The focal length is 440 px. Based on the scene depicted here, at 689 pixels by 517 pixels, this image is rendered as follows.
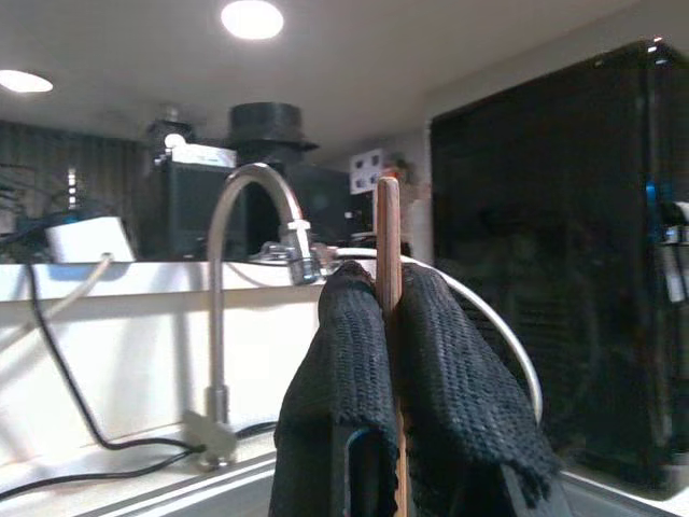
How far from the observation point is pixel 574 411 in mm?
488

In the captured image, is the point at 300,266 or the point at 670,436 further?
the point at 670,436

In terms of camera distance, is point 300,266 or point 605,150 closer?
point 300,266

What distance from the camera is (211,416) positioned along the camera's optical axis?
1.629 ft

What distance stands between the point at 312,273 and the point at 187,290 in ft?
0.726

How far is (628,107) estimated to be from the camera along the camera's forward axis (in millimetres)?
410

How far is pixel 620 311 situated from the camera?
43.9 cm

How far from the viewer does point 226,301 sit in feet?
1.875

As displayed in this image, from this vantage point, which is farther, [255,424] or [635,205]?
[255,424]

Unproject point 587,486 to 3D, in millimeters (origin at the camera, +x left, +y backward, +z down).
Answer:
(-255, -465, 239)

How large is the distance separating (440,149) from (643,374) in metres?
0.346

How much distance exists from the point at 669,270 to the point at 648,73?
0.618ft

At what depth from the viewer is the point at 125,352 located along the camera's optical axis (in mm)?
496

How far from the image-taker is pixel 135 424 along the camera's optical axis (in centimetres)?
50.4

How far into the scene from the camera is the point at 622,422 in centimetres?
45.2

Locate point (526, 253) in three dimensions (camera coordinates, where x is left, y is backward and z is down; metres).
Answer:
(-0.207, -0.507, -0.011)

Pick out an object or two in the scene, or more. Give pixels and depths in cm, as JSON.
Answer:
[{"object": "tap", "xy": [216, 280], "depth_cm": 49.9}]

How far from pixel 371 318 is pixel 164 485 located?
49.4 centimetres
